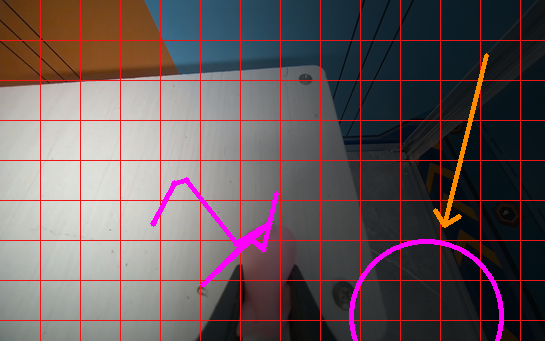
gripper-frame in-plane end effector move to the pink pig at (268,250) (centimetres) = right by 0.2 and up by 1.6
